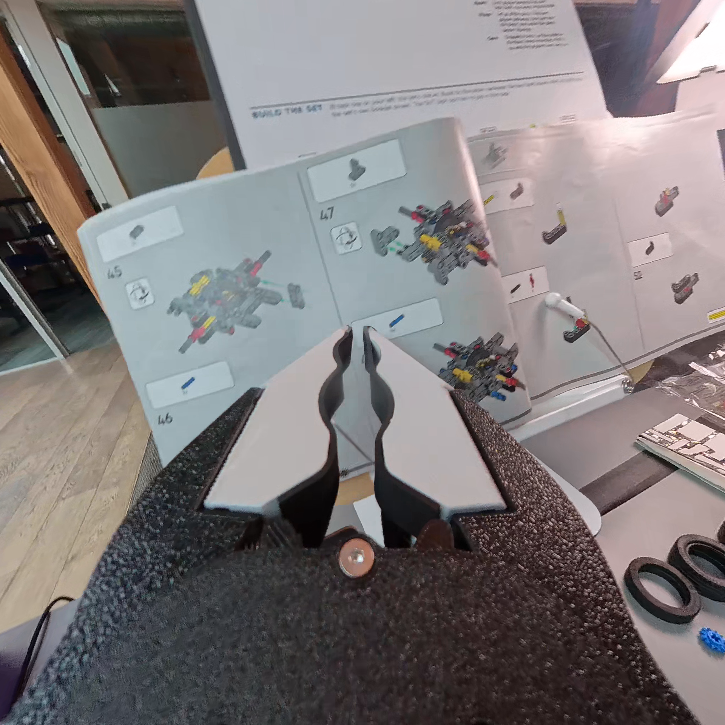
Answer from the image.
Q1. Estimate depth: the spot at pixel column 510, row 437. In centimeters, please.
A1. 8.0 centimeters

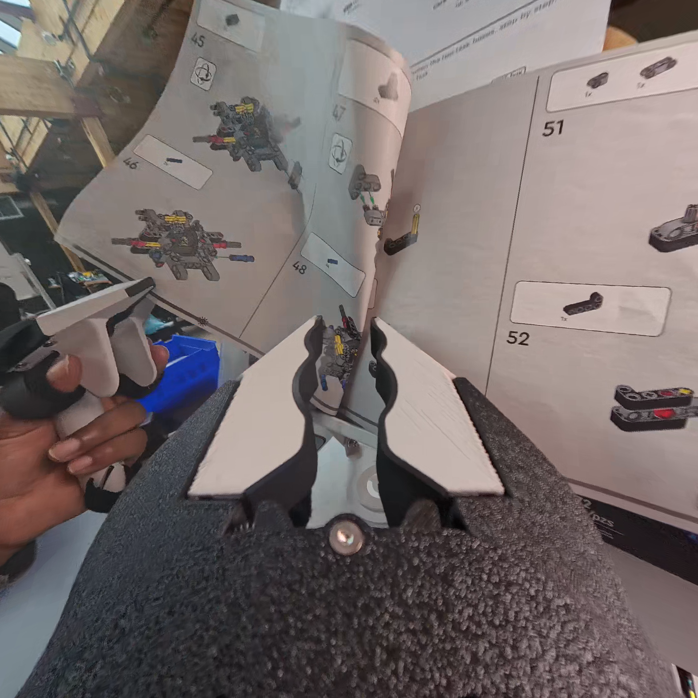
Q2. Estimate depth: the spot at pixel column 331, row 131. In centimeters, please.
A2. 17.1 centimeters

